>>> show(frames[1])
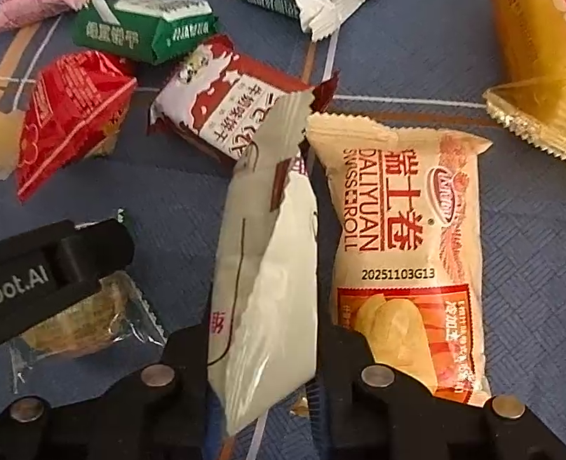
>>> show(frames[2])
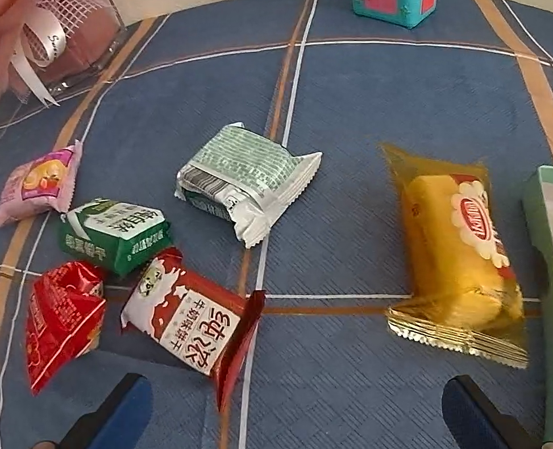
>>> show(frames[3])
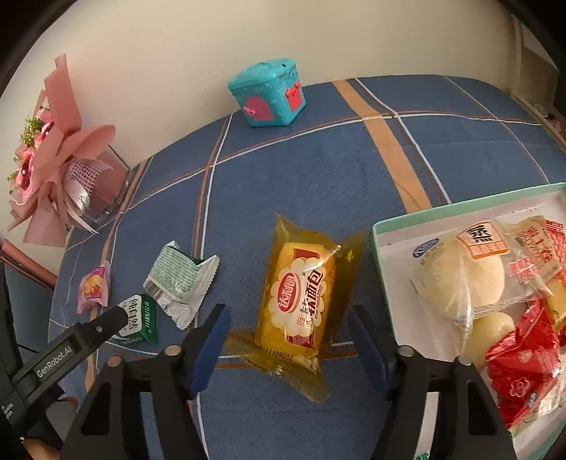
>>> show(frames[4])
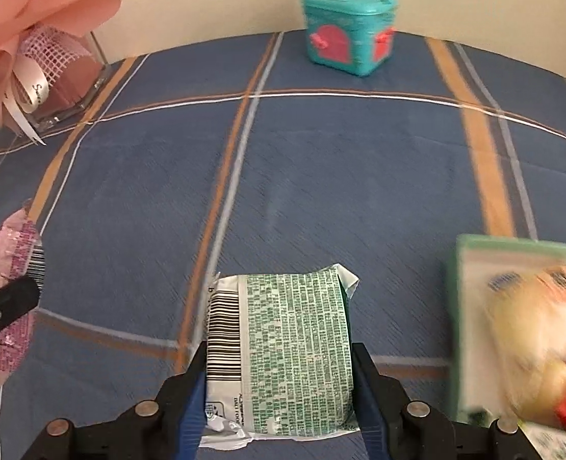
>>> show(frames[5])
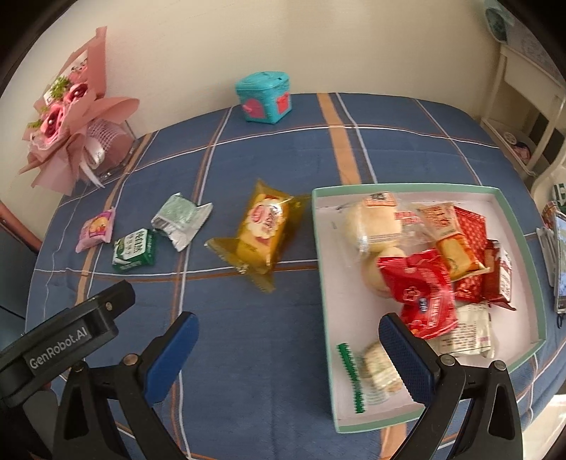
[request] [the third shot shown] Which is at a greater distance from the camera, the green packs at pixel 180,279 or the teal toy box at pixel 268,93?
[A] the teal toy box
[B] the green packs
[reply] A
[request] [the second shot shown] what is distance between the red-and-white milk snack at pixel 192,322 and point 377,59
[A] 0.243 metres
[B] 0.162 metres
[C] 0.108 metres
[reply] A
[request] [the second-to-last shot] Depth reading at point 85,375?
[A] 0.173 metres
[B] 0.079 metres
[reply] A
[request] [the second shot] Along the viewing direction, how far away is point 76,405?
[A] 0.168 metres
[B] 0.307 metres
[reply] A
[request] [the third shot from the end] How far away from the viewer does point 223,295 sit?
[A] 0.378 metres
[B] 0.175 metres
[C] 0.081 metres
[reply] B
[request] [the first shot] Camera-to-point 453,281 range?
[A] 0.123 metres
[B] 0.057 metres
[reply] A
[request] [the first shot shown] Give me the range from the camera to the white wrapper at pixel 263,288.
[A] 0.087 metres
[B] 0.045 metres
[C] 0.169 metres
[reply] A
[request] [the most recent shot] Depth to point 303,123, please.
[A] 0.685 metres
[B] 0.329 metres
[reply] B
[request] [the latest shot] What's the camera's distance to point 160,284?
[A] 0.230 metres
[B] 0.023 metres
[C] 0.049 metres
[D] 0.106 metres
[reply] A
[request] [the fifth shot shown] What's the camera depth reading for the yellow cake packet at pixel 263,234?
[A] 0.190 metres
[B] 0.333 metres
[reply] A
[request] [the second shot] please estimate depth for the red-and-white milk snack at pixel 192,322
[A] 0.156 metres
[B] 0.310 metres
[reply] A
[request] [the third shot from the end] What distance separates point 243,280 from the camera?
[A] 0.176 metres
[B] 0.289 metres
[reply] A
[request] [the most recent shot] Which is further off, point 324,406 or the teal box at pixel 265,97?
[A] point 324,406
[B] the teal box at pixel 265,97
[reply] B
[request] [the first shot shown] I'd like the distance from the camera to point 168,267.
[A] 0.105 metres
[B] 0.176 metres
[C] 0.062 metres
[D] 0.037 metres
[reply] B
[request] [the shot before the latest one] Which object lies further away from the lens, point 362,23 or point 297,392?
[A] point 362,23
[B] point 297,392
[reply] A
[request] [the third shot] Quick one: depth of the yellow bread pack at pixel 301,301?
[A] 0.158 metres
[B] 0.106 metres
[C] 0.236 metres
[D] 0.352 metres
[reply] B
